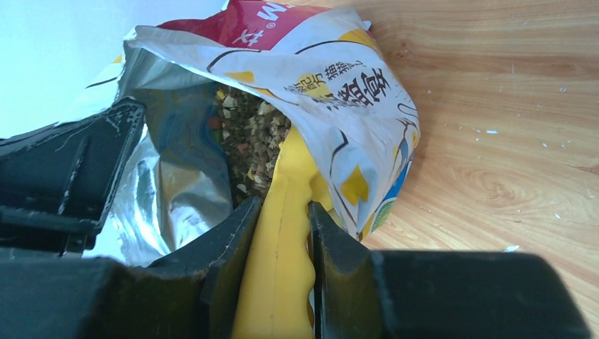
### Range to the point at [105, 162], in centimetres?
19.0

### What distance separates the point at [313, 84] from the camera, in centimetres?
18.6

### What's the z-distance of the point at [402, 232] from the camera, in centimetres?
35.0

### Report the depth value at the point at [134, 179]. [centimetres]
22.1

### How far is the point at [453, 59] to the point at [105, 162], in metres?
0.292

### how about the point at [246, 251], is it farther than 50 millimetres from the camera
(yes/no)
yes

